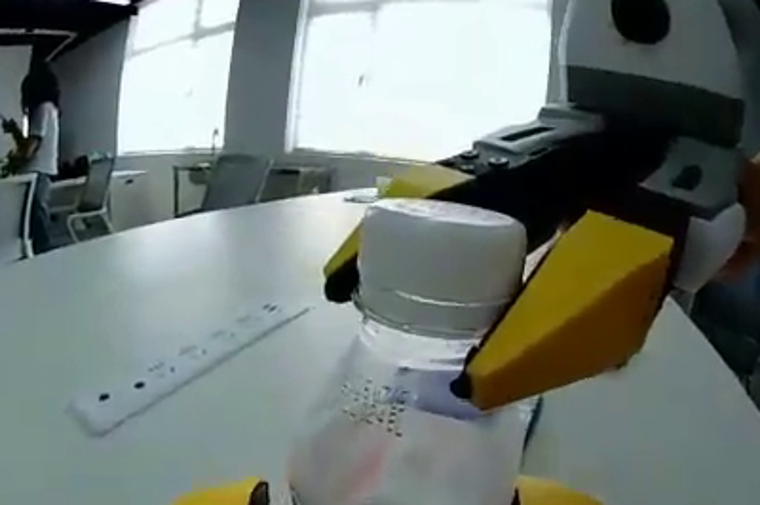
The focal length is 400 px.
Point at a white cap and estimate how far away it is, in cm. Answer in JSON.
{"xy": [443, 253], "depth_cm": 6.7}
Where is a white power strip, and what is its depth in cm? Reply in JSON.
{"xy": [175, 365], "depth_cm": 32.1}
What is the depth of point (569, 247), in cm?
7.6
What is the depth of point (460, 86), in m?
2.215
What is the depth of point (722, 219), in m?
0.074
